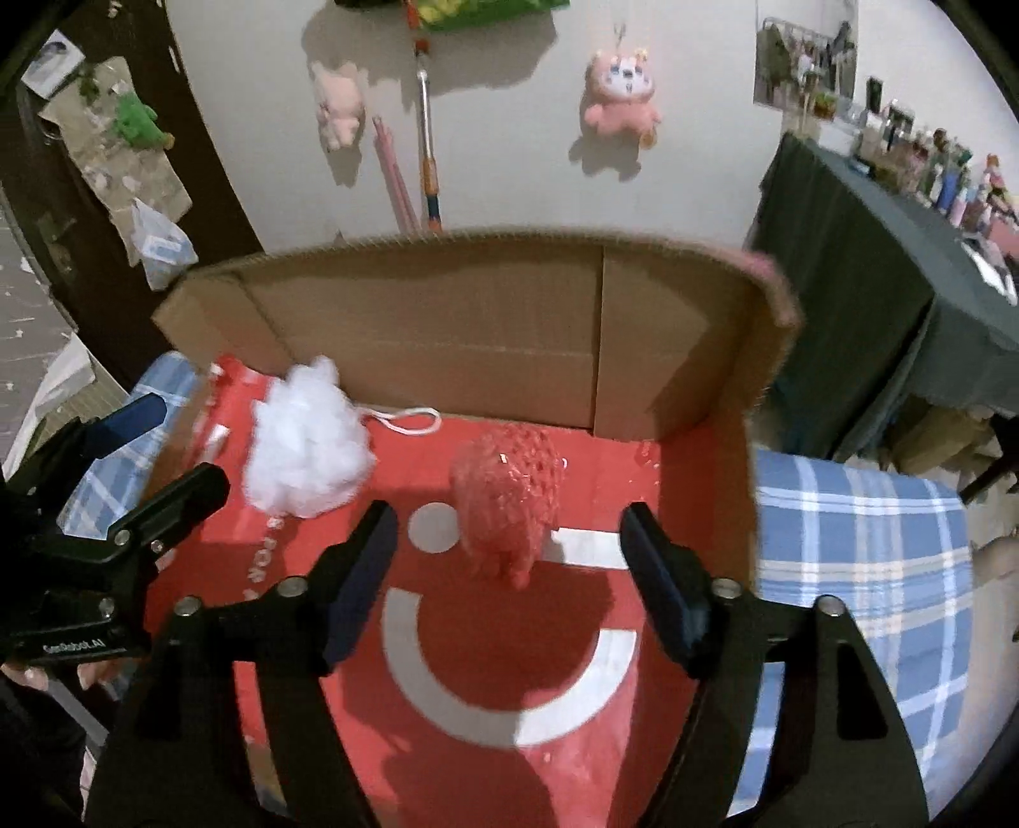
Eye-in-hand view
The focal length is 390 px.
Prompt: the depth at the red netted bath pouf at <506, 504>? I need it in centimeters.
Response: The depth is 18.1 cm.

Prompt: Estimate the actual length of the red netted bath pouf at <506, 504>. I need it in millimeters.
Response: 82 mm end to end.

